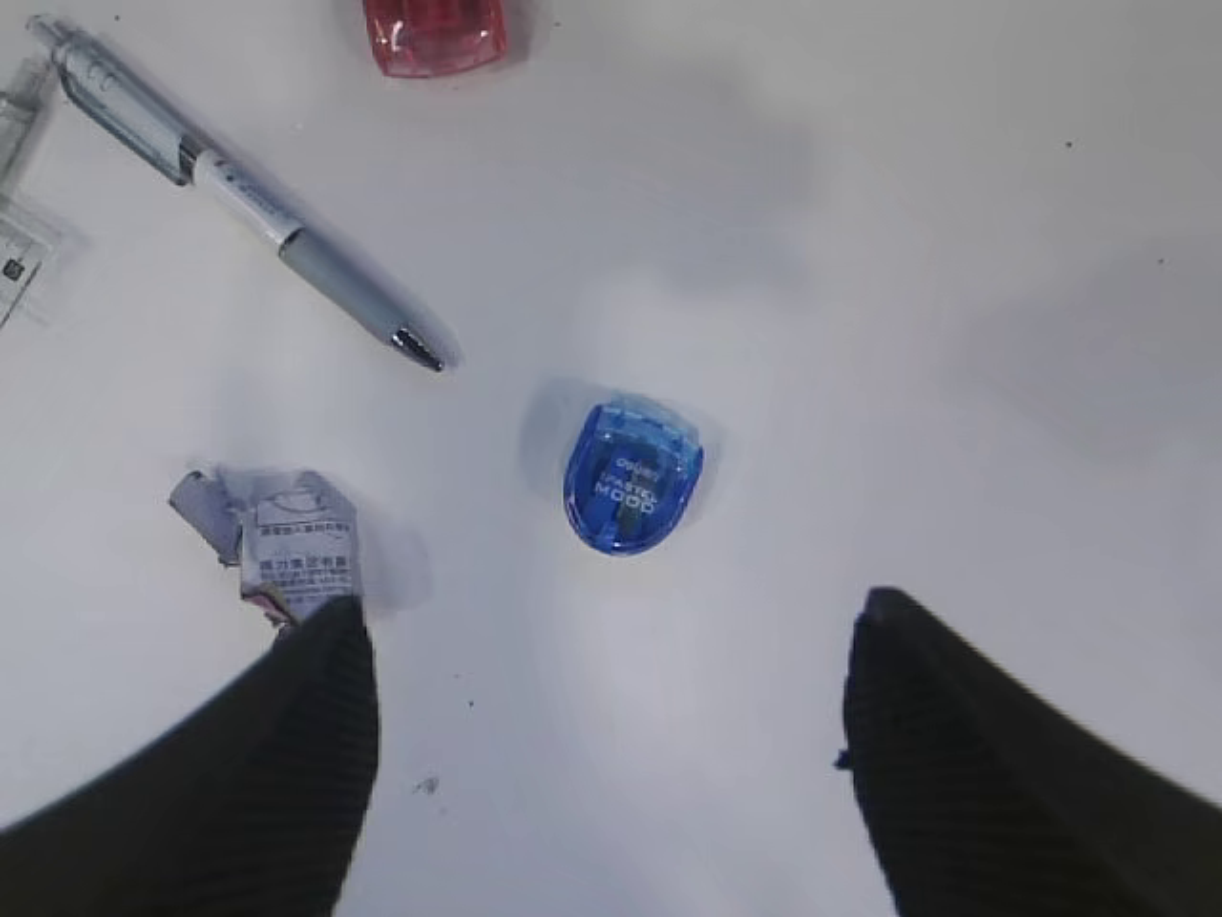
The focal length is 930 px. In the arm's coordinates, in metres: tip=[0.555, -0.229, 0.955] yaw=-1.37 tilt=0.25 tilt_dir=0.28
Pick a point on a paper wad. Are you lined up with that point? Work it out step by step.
Paper wad: pixel (289, 545)
Going straight down, the gripper lands at: (605, 417)
Offset right in the picture ≈ -0.089 m
Offset up in the picture ≈ -0.034 m
Picture right, in the arm's axes = (cos(yaw), sin(yaw)) = (cos(-1.37), sin(-1.37)) = (0.199, -0.980)
Picture up, in the arm's axes = (-sin(yaw), cos(yaw)) = (0.980, 0.199)
Move = offset right × picture right + offset up × picture up = -0.089 × (0.199, -0.980) + (-0.034) × (0.980, 0.199) = (-0.051, 0.080) m
Goal = tip + move = (0.555, -0.229) + (-0.051, 0.080) = (0.504, -0.149) m
Length of the move = √((-0.051)² + 0.080²) = 0.095 m
Lined up (within 0.02 m)? 0.095 ≥ 0.02, so no
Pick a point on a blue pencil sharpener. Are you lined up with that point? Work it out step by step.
Blue pencil sharpener: pixel (634, 480)
Going straight down, the gripper lands at: (605, 417)
Offset right in the picture ≈ 0.009 m
Offset up in the picture ≈ -0.017 m
Picture right, in the arm's axes = (cos(yaw), sin(yaw)) = (cos(-1.37), sin(-1.37)) = (0.199, -0.980)
Picture up, in the arm's axes = (-sin(yaw), cos(yaw)) = (0.980, 0.199)
Move = offset right × picture right + offset up × picture up = 0.009 × (0.199, -0.980) + (-0.017) × (0.980, 0.199) = (-0.015, -0.012) m
Goal = tip + move = (0.555, -0.229) + (-0.015, -0.012) = (0.540, -0.241) m
Length of the move = √((-0.015)² + (-0.012)²) = 0.019 m
Lined up (within 0.02 m)? 0.019 < 0.02, so yes
